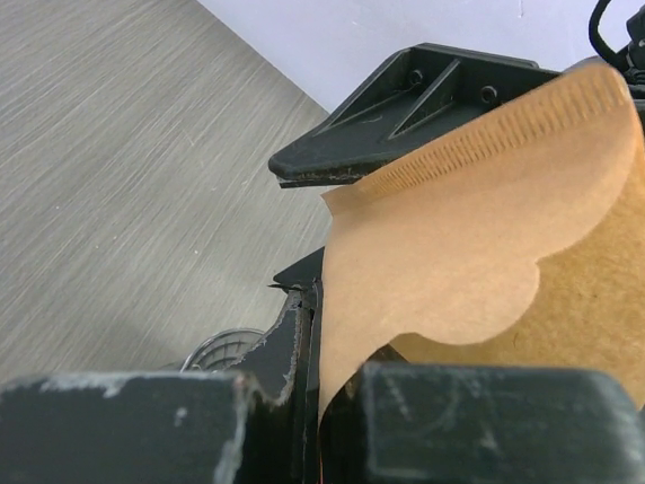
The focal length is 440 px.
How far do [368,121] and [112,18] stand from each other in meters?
0.604

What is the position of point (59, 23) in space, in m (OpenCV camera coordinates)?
(-0.333, -0.277, 0.561)

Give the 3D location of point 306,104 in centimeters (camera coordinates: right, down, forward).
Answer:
(-2.8, -23.5, 75.6)

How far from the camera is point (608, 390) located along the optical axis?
0.033 meters

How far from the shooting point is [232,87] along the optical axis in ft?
2.227

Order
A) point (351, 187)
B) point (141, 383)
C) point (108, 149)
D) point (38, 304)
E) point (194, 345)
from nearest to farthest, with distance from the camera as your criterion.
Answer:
point (141, 383)
point (351, 187)
point (38, 304)
point (194, 345)
point (108, 149)

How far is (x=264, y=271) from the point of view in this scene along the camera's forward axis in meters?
0.581

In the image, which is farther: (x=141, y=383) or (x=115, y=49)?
(x=115, y=49)

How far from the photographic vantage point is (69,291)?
0.447 m

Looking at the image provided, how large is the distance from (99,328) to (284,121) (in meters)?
0.418

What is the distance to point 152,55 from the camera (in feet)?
2.035

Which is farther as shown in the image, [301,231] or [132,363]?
[301,231]

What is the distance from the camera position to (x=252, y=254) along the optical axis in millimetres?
580

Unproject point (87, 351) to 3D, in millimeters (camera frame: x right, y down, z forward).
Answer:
(-230, 107, 435)

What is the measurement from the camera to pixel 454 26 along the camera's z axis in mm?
642

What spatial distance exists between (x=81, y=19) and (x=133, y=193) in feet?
0.844

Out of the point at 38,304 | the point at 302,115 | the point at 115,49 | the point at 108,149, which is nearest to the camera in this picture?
the point at 38,304

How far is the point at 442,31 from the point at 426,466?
2.373 ft

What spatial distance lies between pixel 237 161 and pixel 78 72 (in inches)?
8.67

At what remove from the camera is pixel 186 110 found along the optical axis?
0.614 metres

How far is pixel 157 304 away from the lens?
49.0cm

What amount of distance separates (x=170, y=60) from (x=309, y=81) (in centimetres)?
23.8

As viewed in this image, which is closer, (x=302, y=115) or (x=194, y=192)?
(x=194, y=192)
